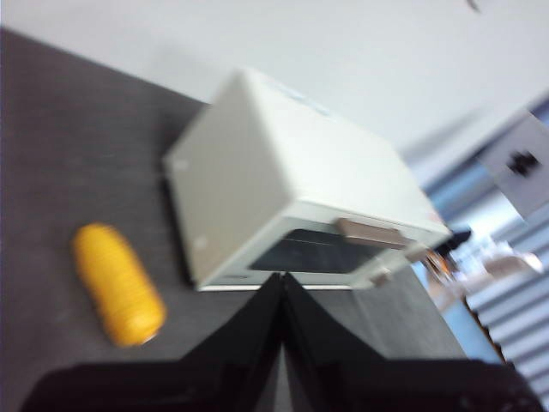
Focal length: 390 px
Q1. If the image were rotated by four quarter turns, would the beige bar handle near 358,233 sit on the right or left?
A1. right

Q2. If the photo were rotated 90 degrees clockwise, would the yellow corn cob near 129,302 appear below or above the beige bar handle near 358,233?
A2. above

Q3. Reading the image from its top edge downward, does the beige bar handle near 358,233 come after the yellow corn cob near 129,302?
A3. no

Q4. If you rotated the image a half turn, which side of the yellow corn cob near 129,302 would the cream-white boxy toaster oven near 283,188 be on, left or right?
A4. left

